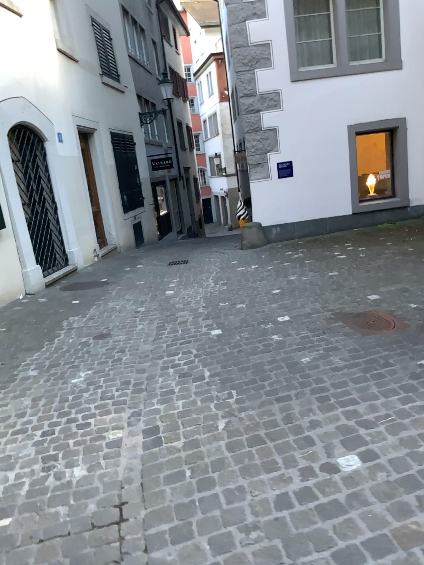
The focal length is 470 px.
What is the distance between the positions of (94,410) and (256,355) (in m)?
1.16

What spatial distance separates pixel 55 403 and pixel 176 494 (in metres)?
1.35

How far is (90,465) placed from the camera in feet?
7.61

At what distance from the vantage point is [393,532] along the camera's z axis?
161 cm

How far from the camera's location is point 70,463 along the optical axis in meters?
2.36

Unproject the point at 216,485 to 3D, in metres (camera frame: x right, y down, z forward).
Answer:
(0.02, 0.90, 2.02)

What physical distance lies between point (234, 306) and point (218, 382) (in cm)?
169

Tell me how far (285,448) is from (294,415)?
0.98ft

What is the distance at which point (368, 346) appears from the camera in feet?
10.3

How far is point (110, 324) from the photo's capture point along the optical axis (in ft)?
15.5

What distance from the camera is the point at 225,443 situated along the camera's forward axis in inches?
91.7

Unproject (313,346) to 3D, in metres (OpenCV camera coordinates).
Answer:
(0.72, 0.49, 3.31)

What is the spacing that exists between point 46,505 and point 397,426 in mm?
1619

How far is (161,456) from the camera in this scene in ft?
7.59

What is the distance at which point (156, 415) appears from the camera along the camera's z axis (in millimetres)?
2740

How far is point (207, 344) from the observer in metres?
3.75

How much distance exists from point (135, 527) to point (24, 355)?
2580 mm

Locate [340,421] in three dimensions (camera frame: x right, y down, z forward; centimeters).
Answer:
(64, 72, 232)
